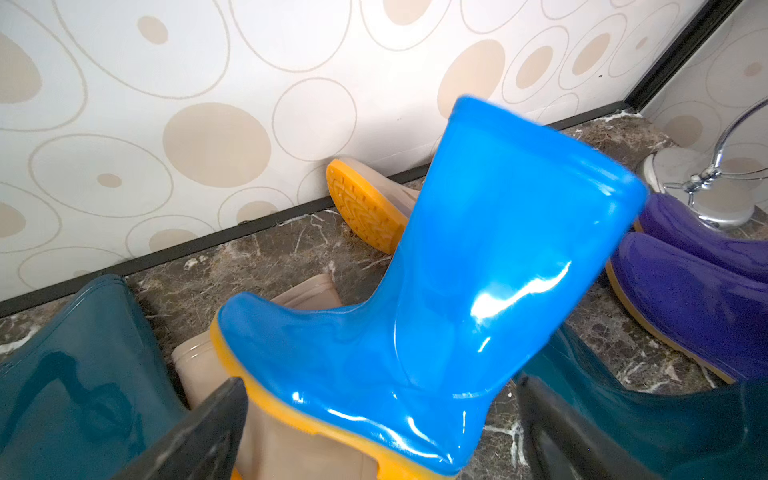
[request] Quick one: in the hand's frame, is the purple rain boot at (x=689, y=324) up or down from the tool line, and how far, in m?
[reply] down by 0.115
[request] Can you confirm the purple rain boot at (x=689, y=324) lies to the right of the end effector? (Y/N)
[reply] Y
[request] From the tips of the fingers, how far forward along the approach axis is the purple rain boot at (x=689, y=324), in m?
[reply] 0.154
